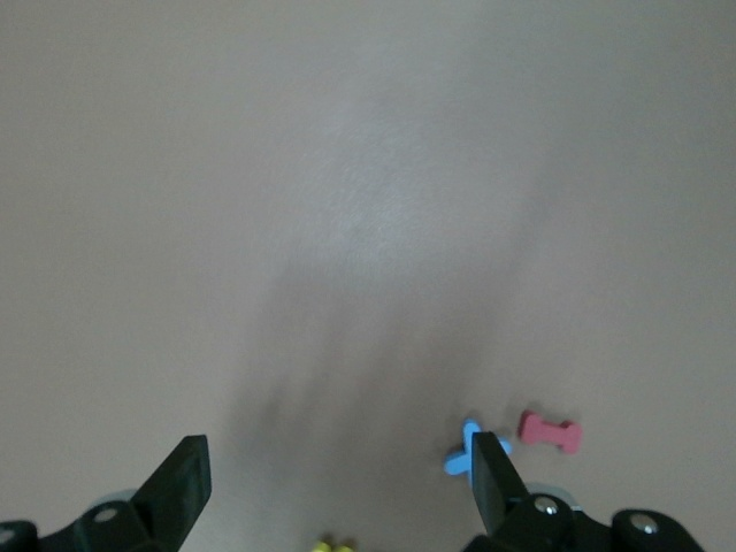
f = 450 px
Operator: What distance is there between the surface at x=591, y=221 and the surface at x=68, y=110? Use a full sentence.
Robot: The distance of the surface at x=591, y=221 from the surface at x=68, y=110 is about 29.7 centimeters.
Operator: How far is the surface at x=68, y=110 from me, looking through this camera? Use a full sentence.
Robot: The photo places the surface at x=68, y=110 at a depth of 24.0 centimeters.
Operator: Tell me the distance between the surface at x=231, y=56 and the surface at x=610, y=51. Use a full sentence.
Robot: The real-world distance between the surface at x=231, y=56 and the surface at x=610, y=51 is approximately 21.2 centimeters.
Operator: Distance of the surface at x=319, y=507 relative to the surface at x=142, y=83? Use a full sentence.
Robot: In the real scene, the surface at x=142, y=83 and the surface at x=319, y=507 are separated by 25.5 centimeters, point to point.
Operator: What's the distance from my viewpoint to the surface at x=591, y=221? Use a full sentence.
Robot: In camera coordinates, the surface at x=591, y=221 has a depth of 25.2 centimeters.
